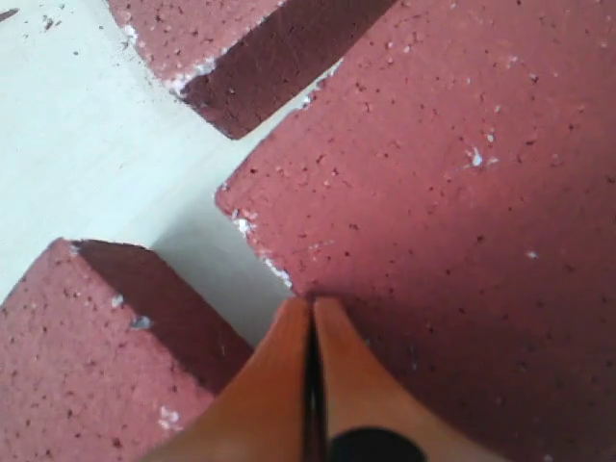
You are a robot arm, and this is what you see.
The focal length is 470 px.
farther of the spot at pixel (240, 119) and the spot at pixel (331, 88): the spot at pixel (240, 119)
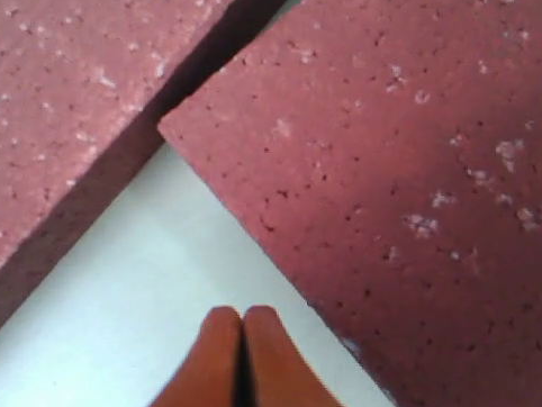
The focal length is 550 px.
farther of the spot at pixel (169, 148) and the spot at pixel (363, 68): the spot at pixel (169, 148)
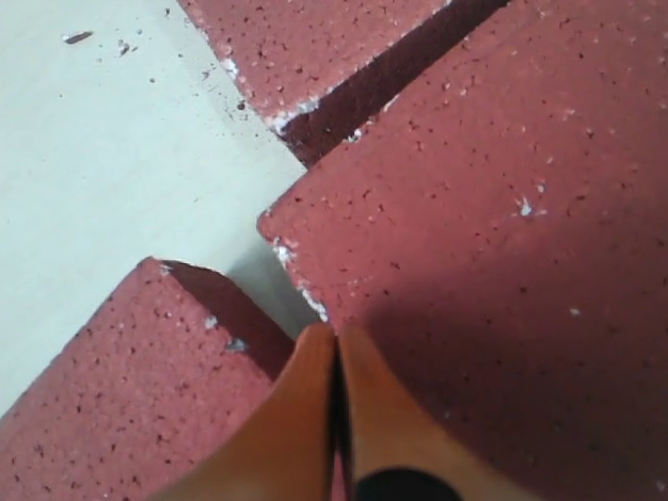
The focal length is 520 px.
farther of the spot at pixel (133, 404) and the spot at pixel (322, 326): the spot at pixel (133, 404)
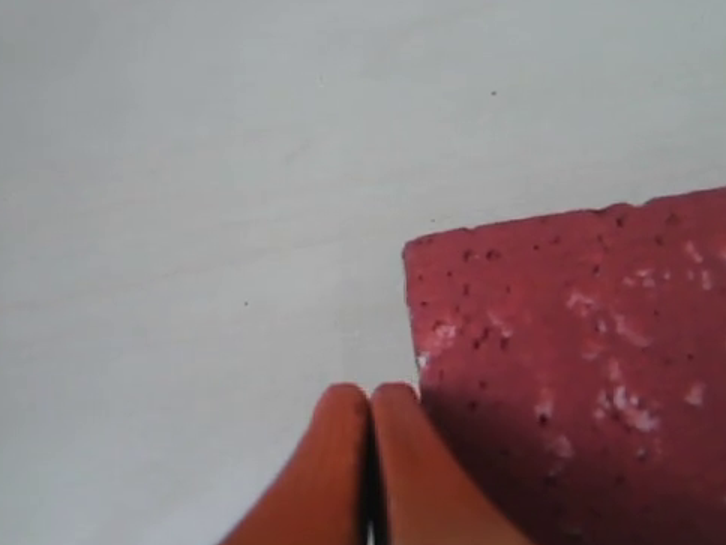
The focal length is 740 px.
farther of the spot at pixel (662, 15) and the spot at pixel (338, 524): the spot at pixel (662, 15)
